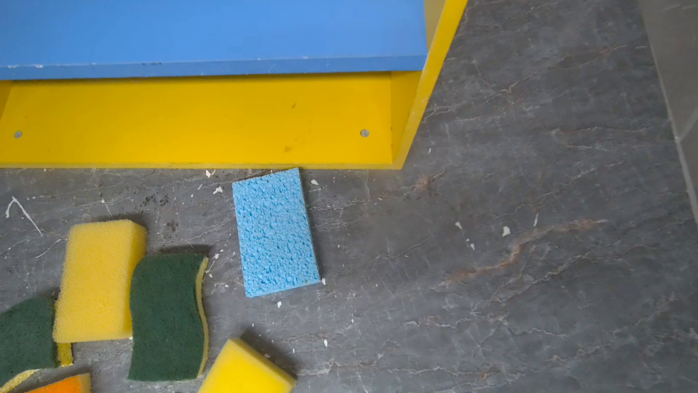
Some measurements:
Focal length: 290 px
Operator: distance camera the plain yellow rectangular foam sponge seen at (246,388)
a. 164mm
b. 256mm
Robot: b.
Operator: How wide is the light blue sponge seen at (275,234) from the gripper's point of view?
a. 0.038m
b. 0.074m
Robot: b.
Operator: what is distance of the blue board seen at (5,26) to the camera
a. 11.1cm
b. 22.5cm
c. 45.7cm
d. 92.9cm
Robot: b.
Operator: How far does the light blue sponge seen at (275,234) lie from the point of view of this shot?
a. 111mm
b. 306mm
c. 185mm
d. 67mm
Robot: b.
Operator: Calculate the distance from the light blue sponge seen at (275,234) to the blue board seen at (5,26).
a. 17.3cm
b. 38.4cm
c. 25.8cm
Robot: c.
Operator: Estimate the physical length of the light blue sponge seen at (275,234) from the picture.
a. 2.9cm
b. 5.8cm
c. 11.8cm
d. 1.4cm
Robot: c.
